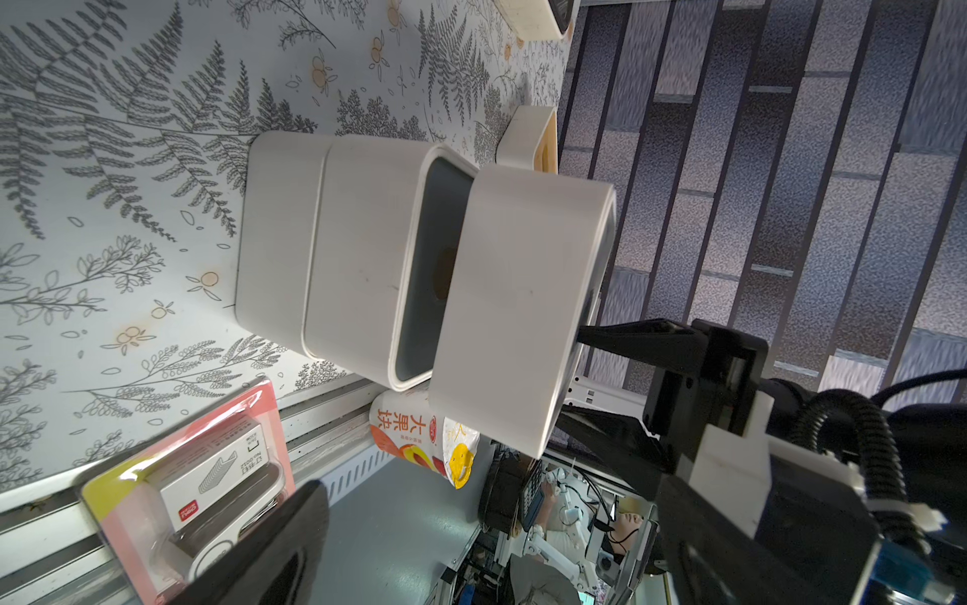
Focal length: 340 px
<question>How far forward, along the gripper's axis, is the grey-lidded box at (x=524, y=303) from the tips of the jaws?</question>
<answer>about 6.8cm</answer>
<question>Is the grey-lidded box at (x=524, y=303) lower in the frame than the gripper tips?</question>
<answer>no</answer>
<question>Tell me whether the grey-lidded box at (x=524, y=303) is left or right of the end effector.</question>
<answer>right</answer>
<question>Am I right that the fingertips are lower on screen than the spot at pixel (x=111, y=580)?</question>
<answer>no</answer>
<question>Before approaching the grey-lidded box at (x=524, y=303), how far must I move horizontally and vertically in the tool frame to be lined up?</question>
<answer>right: 1.5cm, then up: 2.1cm</answer>
